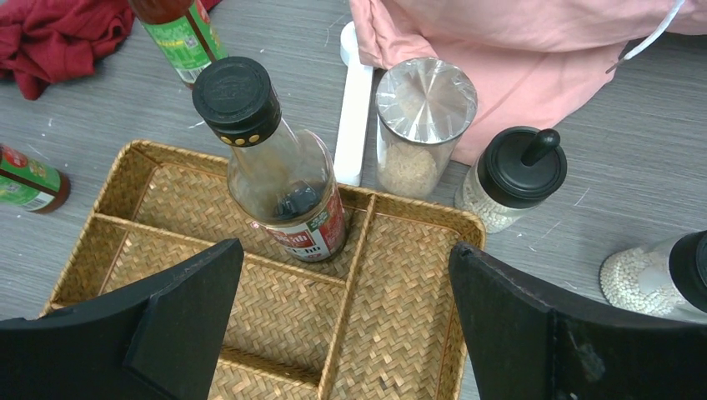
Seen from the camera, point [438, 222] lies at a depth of 36 centimetres.
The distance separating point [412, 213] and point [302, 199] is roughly 18 centimetres.
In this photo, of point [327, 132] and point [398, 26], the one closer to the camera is point [398, 26].
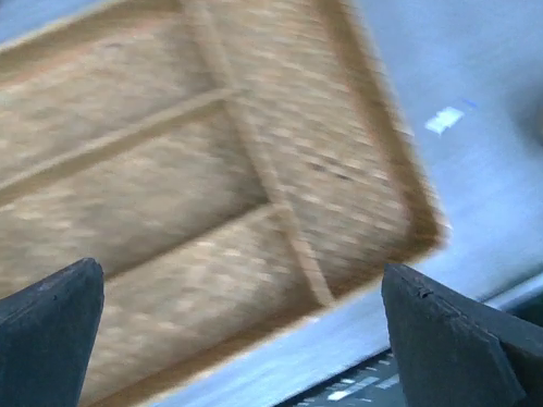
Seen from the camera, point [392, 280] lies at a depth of 14 centimetres.
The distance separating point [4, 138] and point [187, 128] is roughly 14 centimetres.
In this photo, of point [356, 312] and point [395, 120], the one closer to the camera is point [395, 120].
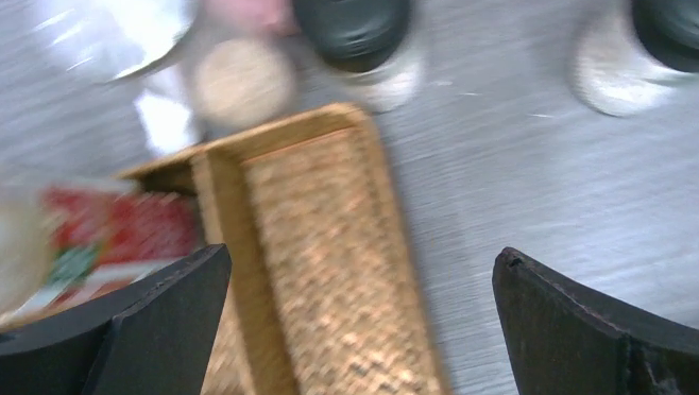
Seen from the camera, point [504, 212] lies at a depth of 29 centimetres.
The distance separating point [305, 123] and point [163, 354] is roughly 19 centimetres.
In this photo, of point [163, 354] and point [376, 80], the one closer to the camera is point [163, 354].
